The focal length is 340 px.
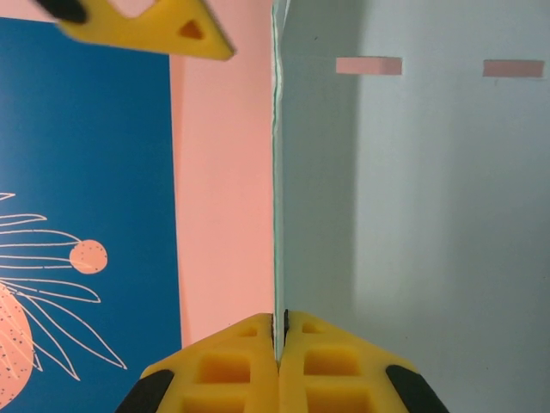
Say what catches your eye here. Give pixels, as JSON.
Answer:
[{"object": "paper box", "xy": [412, 215]}]

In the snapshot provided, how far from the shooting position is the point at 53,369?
352 millimetres

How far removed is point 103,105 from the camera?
0.335 meters

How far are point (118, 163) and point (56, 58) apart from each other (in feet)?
0.363

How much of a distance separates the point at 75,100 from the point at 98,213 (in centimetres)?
11.4

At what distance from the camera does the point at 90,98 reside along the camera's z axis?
33.1 cm

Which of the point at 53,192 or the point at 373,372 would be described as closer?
the point at 373,372

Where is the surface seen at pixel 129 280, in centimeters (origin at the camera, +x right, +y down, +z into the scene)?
(-15.8, 8.1, 36.3)

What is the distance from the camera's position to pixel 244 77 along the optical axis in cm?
37.0

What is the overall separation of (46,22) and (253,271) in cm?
32.3

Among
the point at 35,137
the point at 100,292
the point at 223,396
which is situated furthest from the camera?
the point at 100,292

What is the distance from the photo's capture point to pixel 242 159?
380 mm

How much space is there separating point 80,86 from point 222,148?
0.150m

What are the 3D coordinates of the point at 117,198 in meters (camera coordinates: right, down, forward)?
(-0.164, -0.008, 0.349)

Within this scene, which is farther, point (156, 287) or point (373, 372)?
point (156, 287)

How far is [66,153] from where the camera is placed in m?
0.332

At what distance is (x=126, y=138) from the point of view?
0.345 m

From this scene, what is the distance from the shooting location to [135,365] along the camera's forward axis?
0.374 m
